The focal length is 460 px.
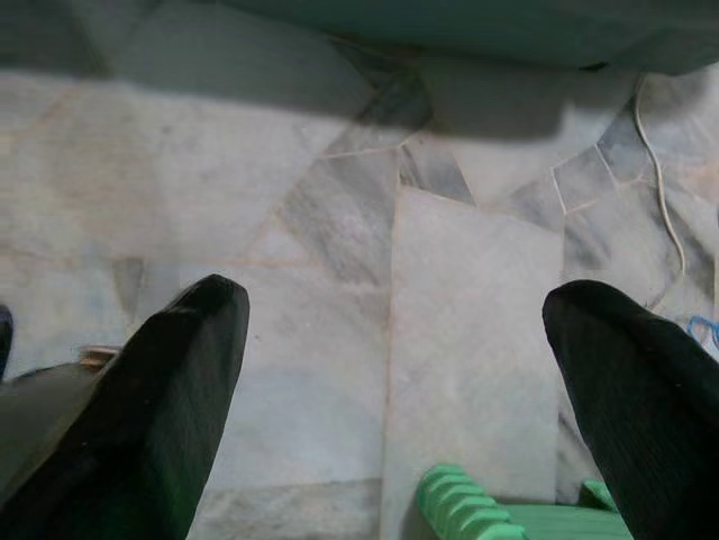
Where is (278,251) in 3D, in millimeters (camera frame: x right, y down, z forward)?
(-116, -21, 643)

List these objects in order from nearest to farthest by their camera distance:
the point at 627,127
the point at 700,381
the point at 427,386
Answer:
the point at 700,381, the point at 427,386, the point at 627,127

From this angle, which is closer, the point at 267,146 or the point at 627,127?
the point at 267,146

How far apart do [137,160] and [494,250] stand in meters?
0.535

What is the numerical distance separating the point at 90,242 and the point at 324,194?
315 millimetres

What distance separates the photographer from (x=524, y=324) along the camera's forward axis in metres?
0.730

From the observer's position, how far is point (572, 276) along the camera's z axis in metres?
0.753

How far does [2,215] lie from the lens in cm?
56.9

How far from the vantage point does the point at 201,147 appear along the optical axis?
623mm

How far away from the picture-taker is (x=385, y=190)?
0.681m

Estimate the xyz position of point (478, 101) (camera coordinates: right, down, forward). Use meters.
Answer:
(0.189, -0.264, 0.729)

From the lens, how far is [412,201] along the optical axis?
691mm

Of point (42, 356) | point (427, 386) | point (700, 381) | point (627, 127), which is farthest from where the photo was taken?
point (627, 127)

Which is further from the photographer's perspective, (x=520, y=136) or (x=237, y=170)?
(x=520, y=136)

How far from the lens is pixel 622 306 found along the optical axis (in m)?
0.083

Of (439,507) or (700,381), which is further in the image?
(439,507)

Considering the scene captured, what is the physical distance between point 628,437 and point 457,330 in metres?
0.643

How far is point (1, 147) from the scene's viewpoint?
0.570 m

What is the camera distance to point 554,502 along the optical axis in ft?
2.404

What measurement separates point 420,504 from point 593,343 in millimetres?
674

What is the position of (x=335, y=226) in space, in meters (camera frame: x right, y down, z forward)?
(-0.036, -0.058, 0.663)

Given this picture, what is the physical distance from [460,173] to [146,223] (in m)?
0.461

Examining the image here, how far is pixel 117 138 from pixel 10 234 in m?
0.177
